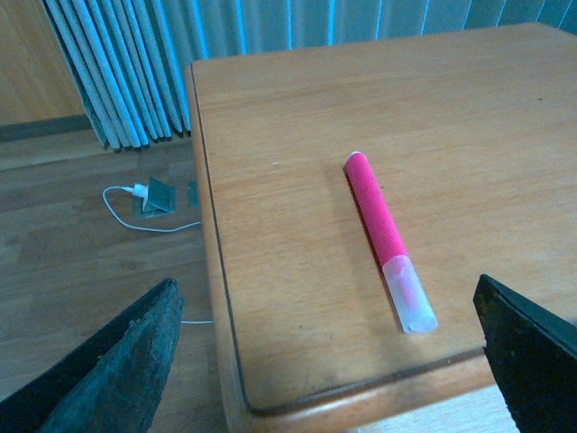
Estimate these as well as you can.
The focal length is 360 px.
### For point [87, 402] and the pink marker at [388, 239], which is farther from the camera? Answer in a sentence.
Comparing the pink marker at [388, 239] and point [87, 402], the more distant object is the pink marker at [388, 239].

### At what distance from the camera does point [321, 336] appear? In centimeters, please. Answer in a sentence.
Measured from the camera, point [321, 336] is 17.1 cm away.

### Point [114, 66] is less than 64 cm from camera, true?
no

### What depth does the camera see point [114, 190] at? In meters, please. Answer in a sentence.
From the viewpoint of this photo, point [114, 190] is 1.089 m away.

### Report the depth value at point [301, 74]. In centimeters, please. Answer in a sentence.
Seen from the camera, point [301, 74] lies at a depth of 40.4 cm.

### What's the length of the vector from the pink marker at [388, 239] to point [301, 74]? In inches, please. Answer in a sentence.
As the crow flies, the pink marker at [388, 239] to point [301, 74] is 10.8 in.

